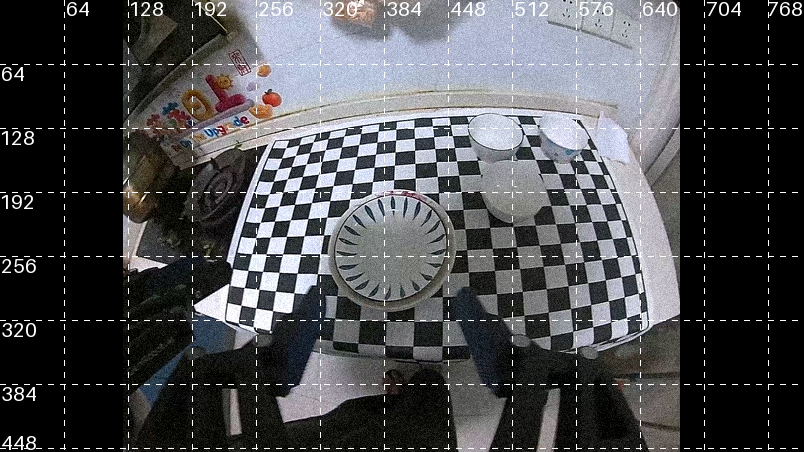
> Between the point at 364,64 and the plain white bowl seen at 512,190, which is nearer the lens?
plain white bowl seen at 512,190
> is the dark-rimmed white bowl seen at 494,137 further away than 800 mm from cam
No.
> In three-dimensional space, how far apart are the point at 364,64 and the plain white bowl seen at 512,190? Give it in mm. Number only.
418
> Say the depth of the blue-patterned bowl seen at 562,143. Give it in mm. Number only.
413
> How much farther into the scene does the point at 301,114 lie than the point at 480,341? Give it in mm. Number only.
511
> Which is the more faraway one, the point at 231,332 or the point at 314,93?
point at 231,332
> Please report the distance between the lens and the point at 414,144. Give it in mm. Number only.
520
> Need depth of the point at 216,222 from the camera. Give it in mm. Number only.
501
